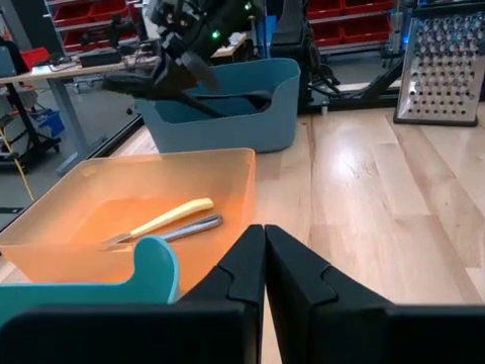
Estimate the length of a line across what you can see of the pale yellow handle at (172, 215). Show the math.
Real span ≈ 11.1 cm
Opposite edges: (131, 232), (211, 200)
Apparent span = √((211 − 131)² + (232 − 200)²) = 86 px
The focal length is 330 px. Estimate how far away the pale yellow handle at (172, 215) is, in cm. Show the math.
Distance = focal length × real span ÷ apparent span = 330 × 11.1 ÷ 86 = 42.6 cm
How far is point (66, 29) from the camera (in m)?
5.190
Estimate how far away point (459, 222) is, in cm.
36.0
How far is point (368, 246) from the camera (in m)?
0.351
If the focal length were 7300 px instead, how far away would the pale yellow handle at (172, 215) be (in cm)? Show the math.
Distance = focal length × real span ÷ apparent span = 7300 × 11.1 ÷ 86 = 942.2 cm
